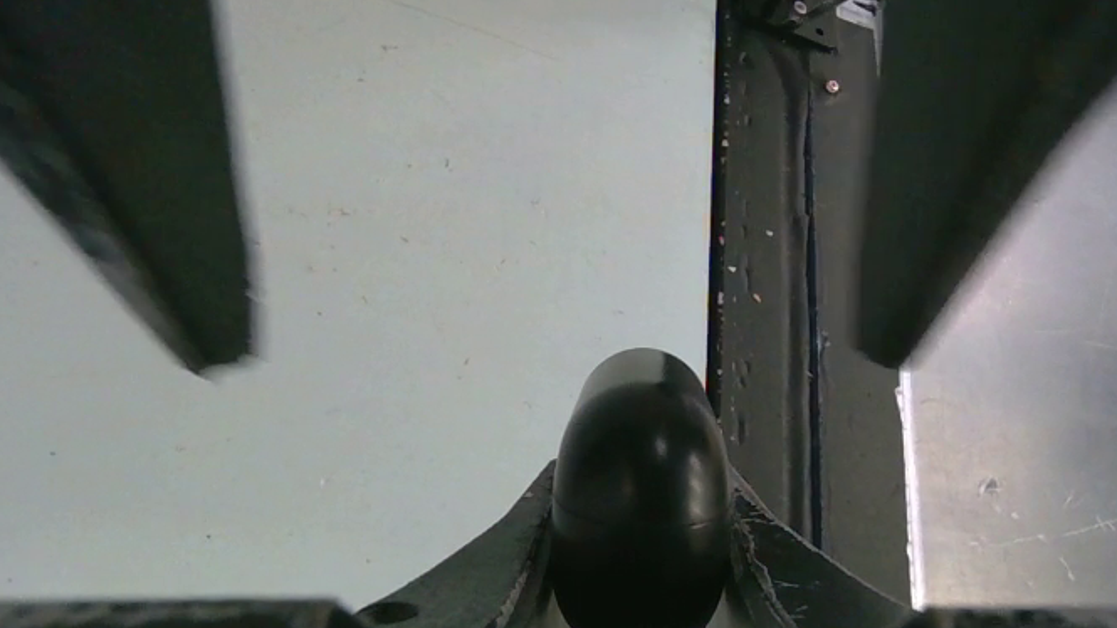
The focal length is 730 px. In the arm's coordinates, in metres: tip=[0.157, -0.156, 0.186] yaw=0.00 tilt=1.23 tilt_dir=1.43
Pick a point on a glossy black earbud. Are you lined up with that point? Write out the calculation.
Glossy black earbud: pixel (640, 471)
Spot straight below the gripper: (493, 564)
Error right in the picture ≈ -0.020 m (measured parallel to the ground, though from here the point appears right of the landing spot)
Error up in the picture ≈ -0.011 m (measured parallel to the ground, though from here the point appears above the landing spot)
Picture right, in the arm's axes = (cos(yaw), sin(yaw)) = (cos(0.00), sin(0.00)) = (1.000, 0.000)
Picture up, in the arm's axes = (-sin(yaw), cos(yaw)) = (0.000, 1.000)
Move = error right × picture right + error up × picture up = -0.020 × (1.000, 0.000) + (-0.011) × (0.000, 1.000) = (-0.020, -0.011) m
Goal = tip + move = (0.157, -0.156) + (-0.020, -0.011) = (0.137, -0.167) m
Distance to move = √((-0.020)² + (-0.011)²) = 0.023 m
Lined up (within 0.02 m)? 0.023 ≥ 0.02, so no
